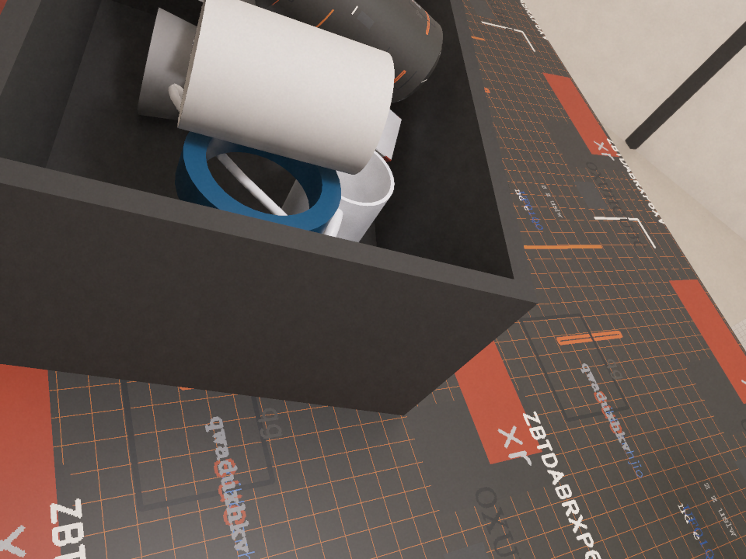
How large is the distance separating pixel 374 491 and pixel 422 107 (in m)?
0.31

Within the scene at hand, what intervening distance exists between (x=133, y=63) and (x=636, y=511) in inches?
23.25

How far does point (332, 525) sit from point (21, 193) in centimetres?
27.7

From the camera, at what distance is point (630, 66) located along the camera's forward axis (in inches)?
85.72

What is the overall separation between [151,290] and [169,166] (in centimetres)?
22.1

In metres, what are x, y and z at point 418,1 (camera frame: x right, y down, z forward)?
(0.043, -0.265, 0.595)

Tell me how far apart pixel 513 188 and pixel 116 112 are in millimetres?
424

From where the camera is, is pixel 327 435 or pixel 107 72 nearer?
pixel 327 435

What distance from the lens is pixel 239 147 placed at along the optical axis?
0.43m

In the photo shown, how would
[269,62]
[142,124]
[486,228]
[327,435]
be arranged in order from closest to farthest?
[269,62]
[486,228]
[327,435]
[142,124]

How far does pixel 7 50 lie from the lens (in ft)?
0.97

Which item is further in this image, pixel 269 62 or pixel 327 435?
pixel 327 435

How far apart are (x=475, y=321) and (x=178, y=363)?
7.37 inches

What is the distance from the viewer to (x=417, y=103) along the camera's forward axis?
54.7cm

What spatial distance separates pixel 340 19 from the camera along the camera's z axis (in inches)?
16.19

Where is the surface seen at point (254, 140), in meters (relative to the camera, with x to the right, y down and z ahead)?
(-0.070, -0.082, 0.368)

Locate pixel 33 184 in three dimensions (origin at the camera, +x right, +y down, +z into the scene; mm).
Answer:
(-143, -40, 264)

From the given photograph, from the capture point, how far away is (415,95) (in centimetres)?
55.6

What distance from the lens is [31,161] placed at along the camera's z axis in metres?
0.40

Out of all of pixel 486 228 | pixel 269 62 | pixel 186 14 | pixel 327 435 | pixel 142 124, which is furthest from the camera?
pixel 186 14

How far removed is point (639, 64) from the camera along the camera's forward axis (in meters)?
2.16

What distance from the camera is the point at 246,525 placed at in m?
0.39

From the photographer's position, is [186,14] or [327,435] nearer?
[327,435]
